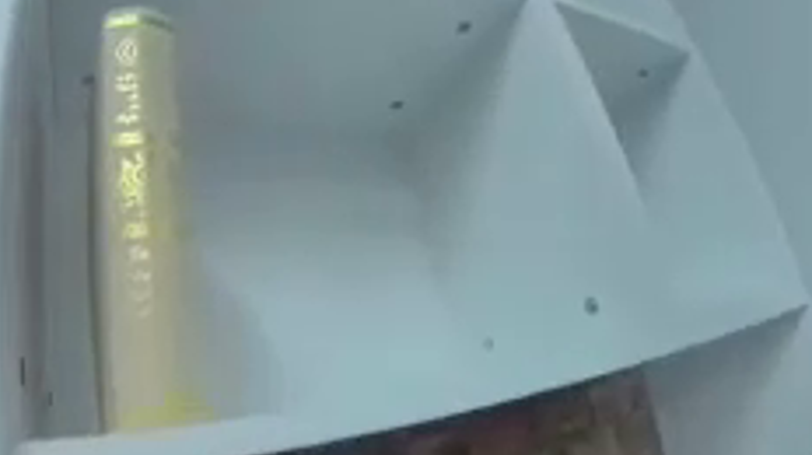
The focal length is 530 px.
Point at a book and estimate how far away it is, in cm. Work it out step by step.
Position in the image: (134, 218)
Edge pixels: (95, 223), (182, 214)
Span in pixels = √((182 − 95)² + (223 − 214)²) = 87 px
True span ≈ 4.1 cm
Distance = focal length × true span ÷ span in pixels = 530 × 4.1 ÷ 87 = 25.0 cm
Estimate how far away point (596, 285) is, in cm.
38.8
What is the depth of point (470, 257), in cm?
52.6
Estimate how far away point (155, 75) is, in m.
0.28
